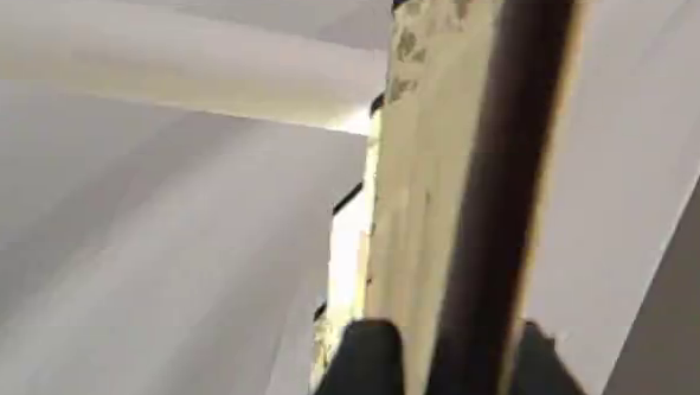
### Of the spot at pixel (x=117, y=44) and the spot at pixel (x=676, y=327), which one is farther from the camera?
the spot at pixel (x=676, y=327)

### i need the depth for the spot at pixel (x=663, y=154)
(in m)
1.37 meters

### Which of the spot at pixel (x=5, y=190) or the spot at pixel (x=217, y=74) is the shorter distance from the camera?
the spot at pixel (x=217, y=74)

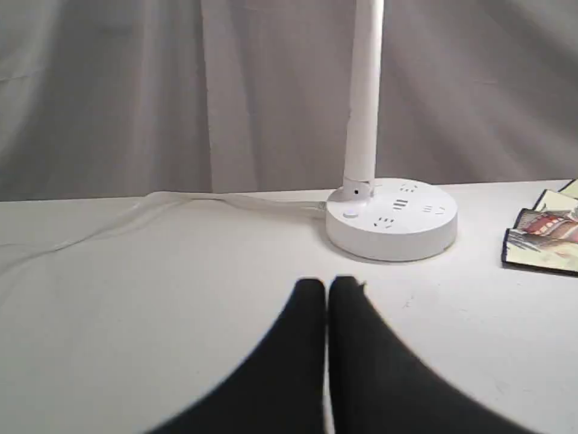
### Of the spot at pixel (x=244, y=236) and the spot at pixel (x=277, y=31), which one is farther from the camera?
the spot at pixel (x=277, y=31)

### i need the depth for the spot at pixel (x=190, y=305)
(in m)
0.49 meters

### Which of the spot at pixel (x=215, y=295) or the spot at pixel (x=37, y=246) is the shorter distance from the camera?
the spot at pixel (x=215, y=295)

